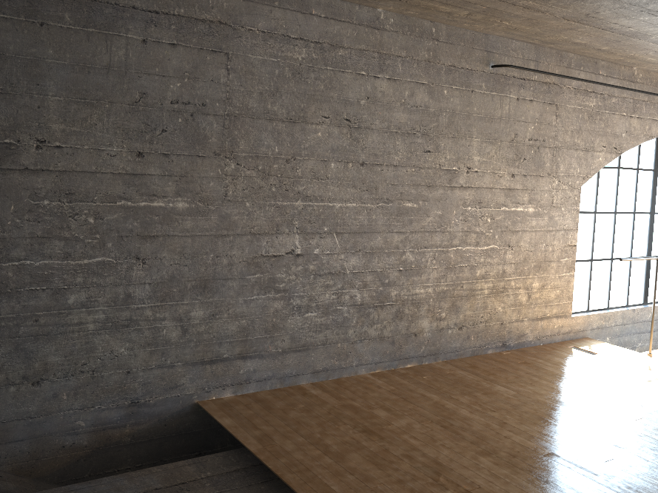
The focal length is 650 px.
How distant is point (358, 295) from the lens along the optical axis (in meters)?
4.53

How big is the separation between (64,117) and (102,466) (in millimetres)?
1904

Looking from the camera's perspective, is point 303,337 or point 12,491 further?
point 303,337

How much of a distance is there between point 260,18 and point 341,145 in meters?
0.97

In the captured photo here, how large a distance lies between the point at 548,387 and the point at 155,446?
2.60 meters

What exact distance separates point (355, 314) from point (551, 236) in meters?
2.07

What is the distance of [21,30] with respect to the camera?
3.17 m

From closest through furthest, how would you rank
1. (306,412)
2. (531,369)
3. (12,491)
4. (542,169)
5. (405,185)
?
(12,491)
(306,412)
(405,185)
(531,369)
(542,169)

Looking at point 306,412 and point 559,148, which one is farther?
point 559,148

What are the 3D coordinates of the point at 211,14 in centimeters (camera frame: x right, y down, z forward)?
(-68, -133, 367)

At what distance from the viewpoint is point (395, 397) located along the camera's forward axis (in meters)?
4.23

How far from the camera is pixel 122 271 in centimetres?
363

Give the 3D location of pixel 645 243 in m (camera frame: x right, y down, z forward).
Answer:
(14.97, -0.14, 30.63)

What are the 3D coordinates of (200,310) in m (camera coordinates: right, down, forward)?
(-0.75, 0.37, 3.91)

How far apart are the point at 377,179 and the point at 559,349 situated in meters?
2.35

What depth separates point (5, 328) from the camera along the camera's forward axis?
132 inches

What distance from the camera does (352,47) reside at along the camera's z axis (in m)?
4.21

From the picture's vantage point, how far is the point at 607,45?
196 inches

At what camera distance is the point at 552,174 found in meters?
5.47

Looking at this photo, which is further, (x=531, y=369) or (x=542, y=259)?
(x=542, y=259)

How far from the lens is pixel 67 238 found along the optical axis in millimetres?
3445

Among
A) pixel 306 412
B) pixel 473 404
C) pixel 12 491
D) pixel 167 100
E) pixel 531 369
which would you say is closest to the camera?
pixel 12 491

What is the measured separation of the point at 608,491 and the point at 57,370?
9.20 feet
